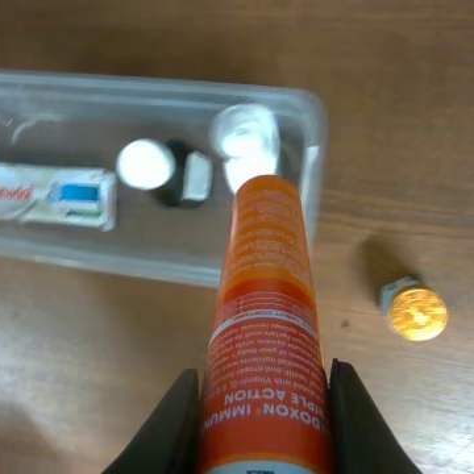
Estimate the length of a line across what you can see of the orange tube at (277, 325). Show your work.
Actual size ≈ 2.3 cm
Endpoints: (213, 325), (316, 325)
Size in pixels = 316 - 213 = 103 px
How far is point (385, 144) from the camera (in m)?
0.362
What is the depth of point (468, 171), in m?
0.351
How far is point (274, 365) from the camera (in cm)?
7.9
